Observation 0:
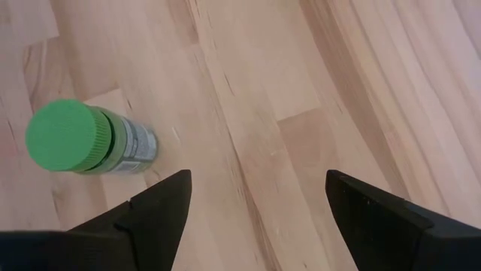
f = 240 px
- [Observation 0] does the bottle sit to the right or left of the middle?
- Left
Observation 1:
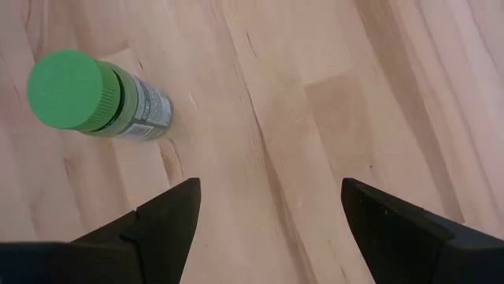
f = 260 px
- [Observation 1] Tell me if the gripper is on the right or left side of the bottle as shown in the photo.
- Right
